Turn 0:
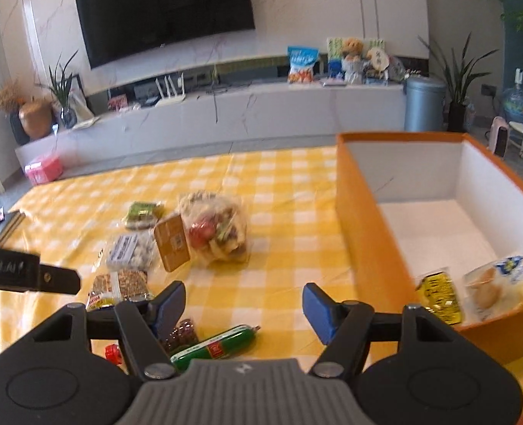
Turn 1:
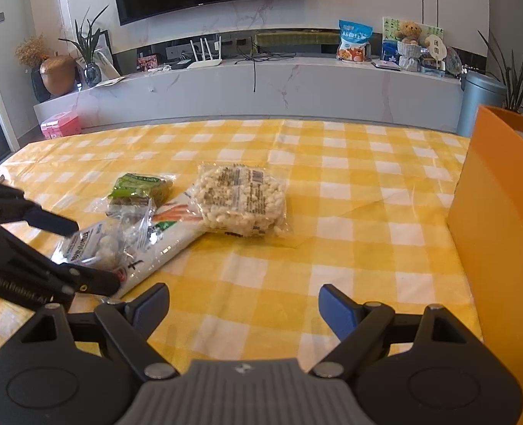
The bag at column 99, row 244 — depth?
Approximately 20 cm
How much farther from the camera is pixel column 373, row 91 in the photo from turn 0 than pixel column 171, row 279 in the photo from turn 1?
131 cm
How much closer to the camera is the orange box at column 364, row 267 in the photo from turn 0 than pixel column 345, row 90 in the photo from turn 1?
111 cm
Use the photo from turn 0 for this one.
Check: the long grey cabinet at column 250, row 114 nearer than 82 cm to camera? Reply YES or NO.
NO
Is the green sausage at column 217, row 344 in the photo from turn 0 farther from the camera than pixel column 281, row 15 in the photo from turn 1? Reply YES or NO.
NO
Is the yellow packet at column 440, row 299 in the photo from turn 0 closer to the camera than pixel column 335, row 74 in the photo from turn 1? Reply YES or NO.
YES
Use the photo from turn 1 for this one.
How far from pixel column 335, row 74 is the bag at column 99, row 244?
Approximately 145 cm
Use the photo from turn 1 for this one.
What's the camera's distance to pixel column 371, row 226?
Approximately 23 cm
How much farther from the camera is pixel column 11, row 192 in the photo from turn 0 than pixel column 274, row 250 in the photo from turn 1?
155 cm
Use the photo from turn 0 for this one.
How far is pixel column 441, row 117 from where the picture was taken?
Approximately 136 cm
